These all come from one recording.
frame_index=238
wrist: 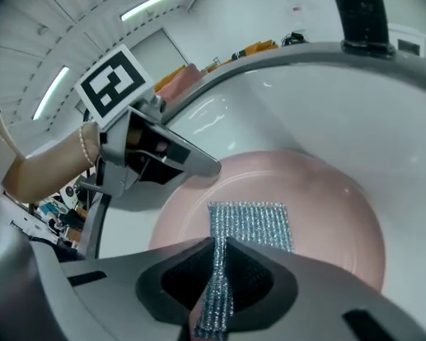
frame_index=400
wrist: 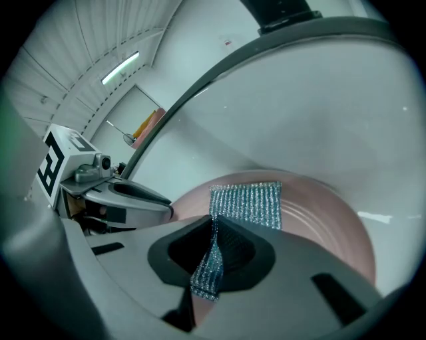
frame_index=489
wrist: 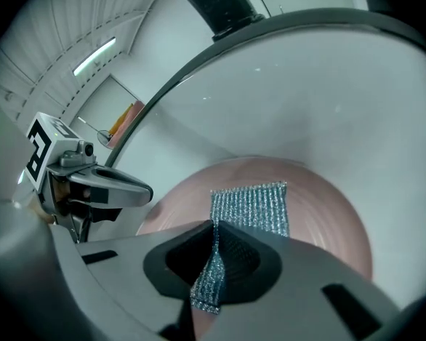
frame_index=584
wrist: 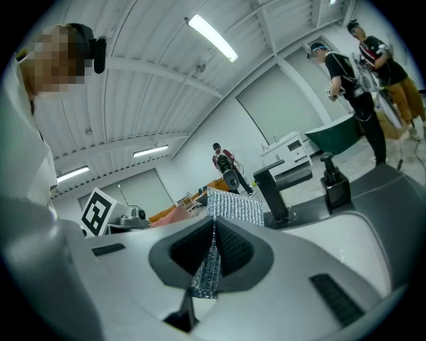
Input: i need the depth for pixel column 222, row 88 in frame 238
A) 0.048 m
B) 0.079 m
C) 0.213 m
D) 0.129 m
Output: C
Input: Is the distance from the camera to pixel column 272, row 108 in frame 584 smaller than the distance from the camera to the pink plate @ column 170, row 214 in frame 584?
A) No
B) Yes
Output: A
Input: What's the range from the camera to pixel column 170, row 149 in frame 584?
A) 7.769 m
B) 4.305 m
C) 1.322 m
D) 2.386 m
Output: B
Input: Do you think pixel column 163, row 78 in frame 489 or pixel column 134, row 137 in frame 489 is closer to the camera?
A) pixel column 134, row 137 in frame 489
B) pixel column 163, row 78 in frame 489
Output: A
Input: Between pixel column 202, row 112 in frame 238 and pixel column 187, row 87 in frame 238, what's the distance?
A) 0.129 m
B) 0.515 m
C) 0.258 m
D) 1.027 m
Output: D
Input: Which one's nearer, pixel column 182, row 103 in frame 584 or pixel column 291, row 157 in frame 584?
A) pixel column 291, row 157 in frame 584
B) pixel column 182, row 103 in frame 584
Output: A
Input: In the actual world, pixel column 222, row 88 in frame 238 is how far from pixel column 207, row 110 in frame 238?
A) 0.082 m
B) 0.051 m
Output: B
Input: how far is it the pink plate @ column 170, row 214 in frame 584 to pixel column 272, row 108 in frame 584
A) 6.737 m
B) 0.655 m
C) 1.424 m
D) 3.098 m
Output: D
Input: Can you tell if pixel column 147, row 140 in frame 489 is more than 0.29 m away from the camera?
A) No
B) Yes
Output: A
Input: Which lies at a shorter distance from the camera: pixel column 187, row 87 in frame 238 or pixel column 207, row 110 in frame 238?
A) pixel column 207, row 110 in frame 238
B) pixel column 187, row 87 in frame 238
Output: A
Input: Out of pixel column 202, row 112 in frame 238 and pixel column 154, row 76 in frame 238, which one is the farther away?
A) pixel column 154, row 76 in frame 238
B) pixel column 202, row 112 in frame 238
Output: A
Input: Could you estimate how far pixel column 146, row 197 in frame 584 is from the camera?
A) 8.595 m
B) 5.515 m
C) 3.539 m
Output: C
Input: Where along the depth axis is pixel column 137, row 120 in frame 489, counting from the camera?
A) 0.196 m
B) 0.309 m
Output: A
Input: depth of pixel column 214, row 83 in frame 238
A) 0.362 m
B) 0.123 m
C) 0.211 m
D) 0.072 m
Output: C
